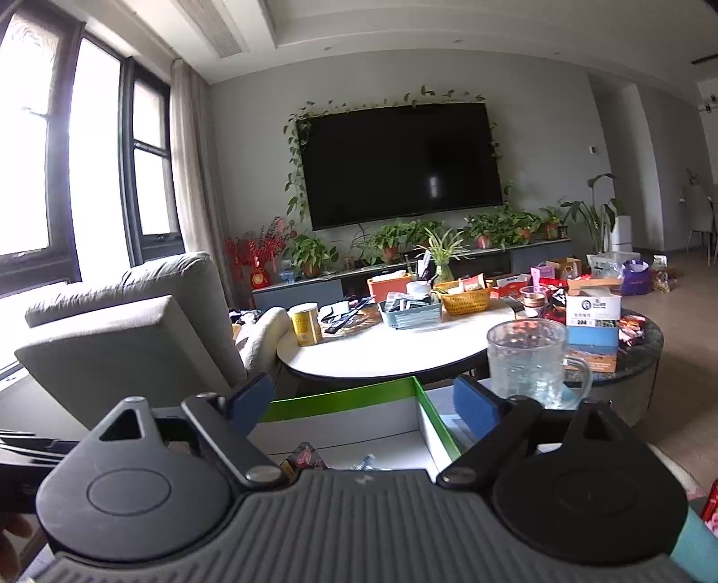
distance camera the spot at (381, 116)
94.2 in
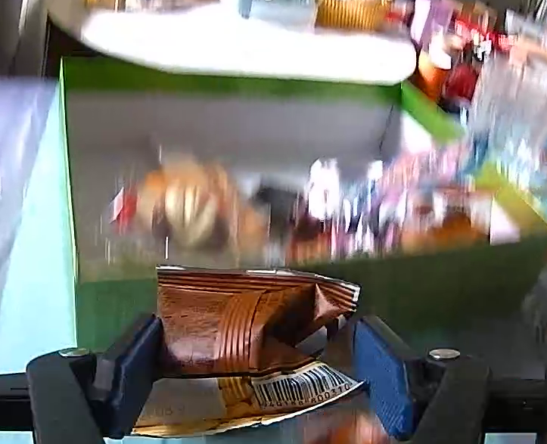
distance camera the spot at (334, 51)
39.6 in
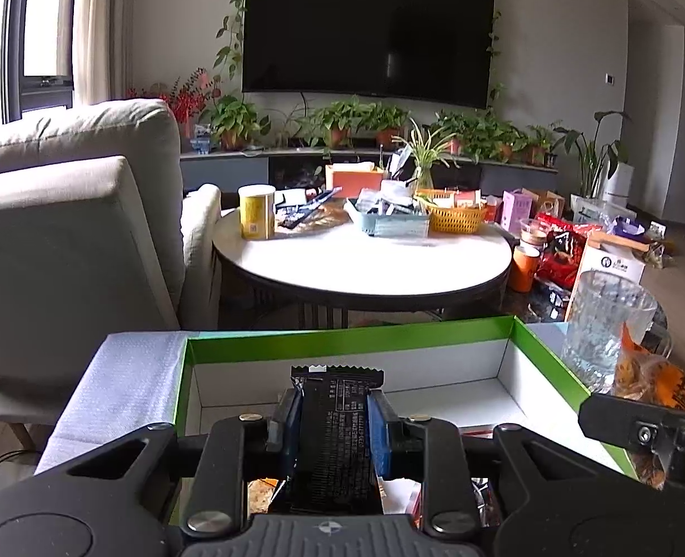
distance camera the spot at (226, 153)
88.7 in
